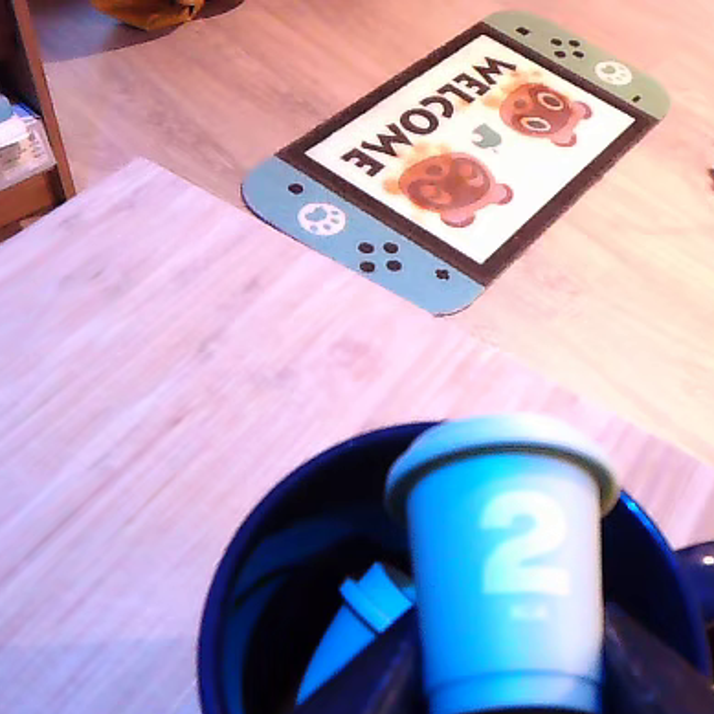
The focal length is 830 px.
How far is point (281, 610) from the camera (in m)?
0.153
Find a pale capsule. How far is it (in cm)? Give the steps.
Location: (507, 560)
Edge pixels: (414, 582), (601, 577)
Span in pixels = √((601 - 414)² + (582 - 577)²) = 187 px
Actual span ≈ 2.7 cm
Distance = focal length × actual span / span in pixels = 830 × 2.7 / 187 = 12.0 cm
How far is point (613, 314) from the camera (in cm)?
134.4
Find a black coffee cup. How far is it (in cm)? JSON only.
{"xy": [257, 606], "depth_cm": 14.3}
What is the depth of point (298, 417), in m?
0.265
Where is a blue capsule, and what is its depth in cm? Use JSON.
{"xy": [357, 624], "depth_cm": 16.6}
